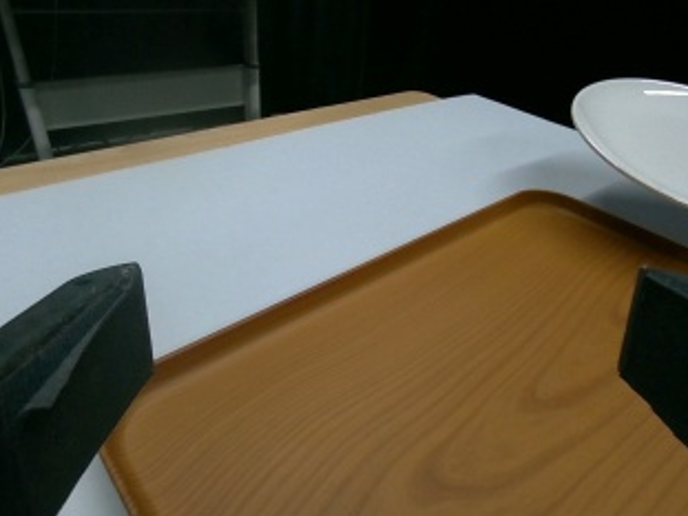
Prompt: how far away is the point at <231, 404> from the camera in this shot
Response: 21.9 cm

Prompt: how far away is the point at <388, 87> from the camera in this shot
Response: 146.8 cm

Prompt: how far away is the point at <94, 258> from the camera in this shot
Response: 30.1 cm

Prompt: how far away is the point at <102, 65> from the camera in this shot
Response: 152.0 cm

Prompt: how far away is the point at <682, 87> from the camera in this shot
Response: 43.3 cm

Prompt: how far away is the point at <439, 191> from the camera in this shot
Response: 42.3 cm

Prompt: Quick sanity check: the point at <370, 463> more than 14 cm out from the camera? (Y/N)
Response: Y

